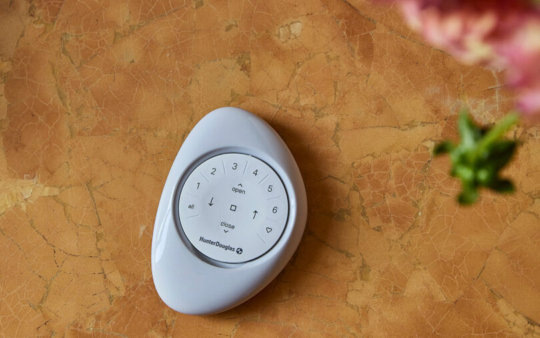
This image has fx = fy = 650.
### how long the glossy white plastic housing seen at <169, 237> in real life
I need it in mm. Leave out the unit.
111

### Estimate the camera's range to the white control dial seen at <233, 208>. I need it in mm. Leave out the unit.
345

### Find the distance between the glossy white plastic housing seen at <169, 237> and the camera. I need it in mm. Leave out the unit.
348

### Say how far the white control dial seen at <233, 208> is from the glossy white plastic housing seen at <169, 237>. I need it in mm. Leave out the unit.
38

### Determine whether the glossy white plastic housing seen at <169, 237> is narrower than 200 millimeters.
Yep.

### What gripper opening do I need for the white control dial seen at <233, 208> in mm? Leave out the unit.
58

